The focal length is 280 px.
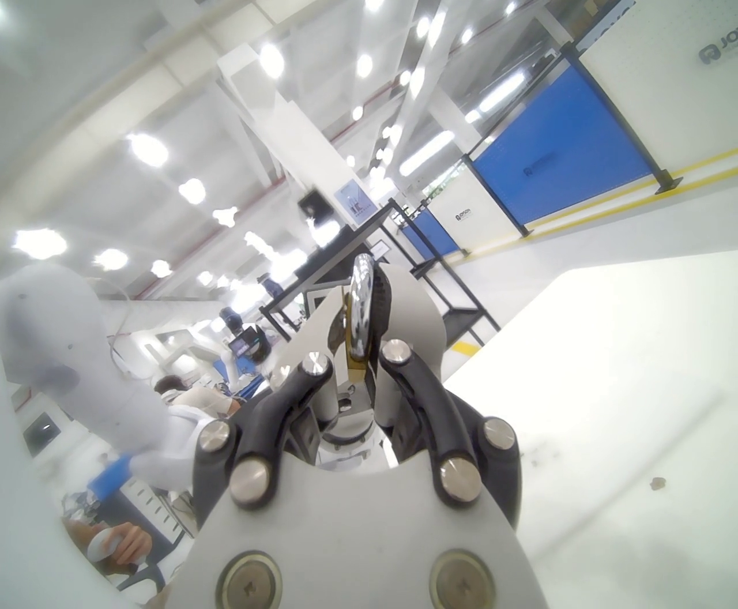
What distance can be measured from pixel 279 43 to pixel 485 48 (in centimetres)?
369.1

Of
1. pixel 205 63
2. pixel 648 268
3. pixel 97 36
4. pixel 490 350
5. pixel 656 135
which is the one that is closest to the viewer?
pixel 648 268

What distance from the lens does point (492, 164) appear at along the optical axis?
2873 millimetres

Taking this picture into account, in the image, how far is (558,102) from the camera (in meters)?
1.943

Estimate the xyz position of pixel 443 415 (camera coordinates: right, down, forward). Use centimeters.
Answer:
(2.0, 3.2, 7.1)

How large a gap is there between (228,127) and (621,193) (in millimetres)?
4391

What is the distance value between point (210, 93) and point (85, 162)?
154.4 centimetres

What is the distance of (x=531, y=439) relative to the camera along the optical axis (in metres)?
0.353

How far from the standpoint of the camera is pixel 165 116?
3.007 m

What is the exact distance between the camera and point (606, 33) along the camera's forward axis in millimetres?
1429

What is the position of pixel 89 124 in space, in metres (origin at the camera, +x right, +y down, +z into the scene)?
(-2.787, -1.702, 2.571)

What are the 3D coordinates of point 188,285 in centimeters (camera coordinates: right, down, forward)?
(-351.3, -14.2, 544.0)

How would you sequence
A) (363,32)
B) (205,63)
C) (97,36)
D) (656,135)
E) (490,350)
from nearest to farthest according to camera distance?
(490,350) → (656,135) → (97,36) → (205,63) → (363,32)

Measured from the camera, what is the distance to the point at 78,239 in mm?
3379

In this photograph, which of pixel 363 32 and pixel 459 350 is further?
pixel 363 32

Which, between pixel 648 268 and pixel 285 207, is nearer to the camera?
pixel 648 268

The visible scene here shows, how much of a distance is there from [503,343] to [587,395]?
0.238m

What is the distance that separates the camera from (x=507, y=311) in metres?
2.195

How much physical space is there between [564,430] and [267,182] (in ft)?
17.604

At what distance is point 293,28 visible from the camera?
2994 millimetres

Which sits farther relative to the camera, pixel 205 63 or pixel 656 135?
pixel 205 63

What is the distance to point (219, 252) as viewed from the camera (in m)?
5.326

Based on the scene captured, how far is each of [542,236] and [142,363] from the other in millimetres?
6338
